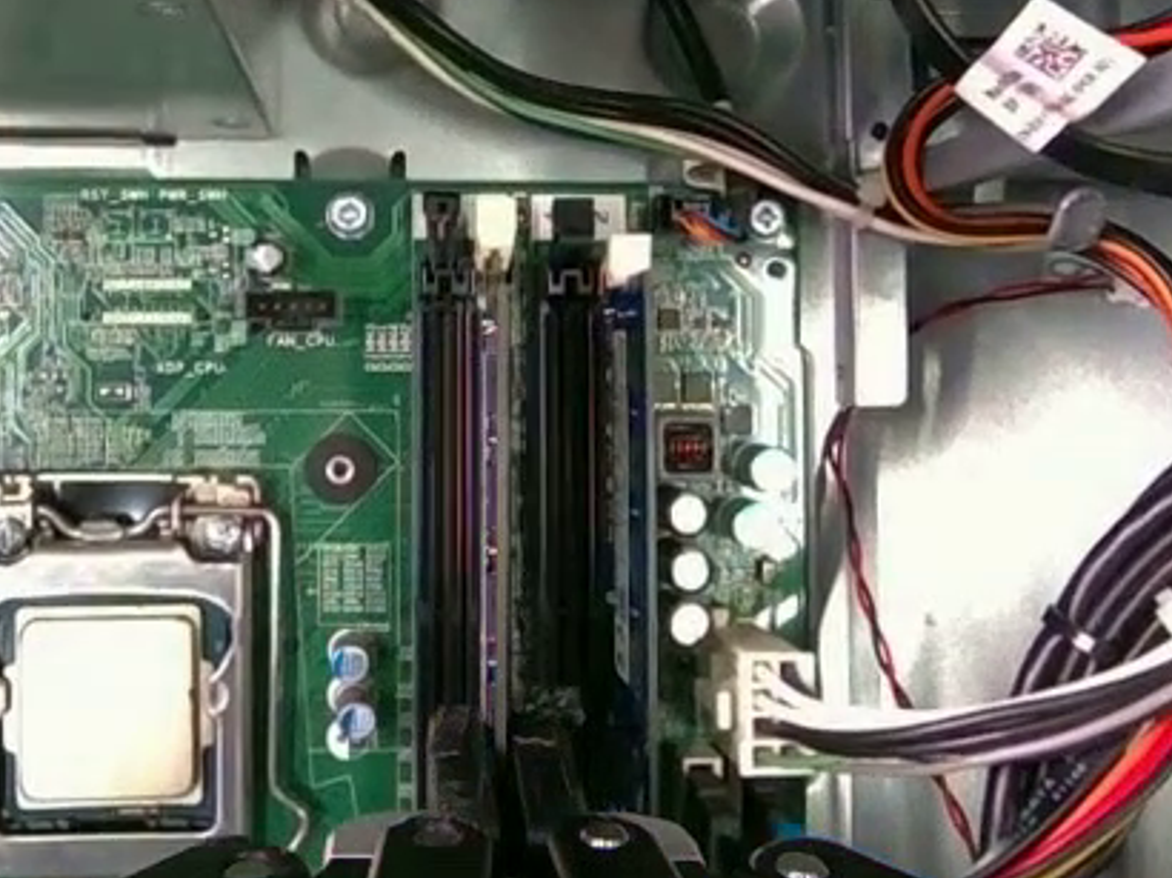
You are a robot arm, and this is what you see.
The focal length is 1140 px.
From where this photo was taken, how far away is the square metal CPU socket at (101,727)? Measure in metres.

0.185

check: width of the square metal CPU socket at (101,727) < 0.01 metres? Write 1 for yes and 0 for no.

0

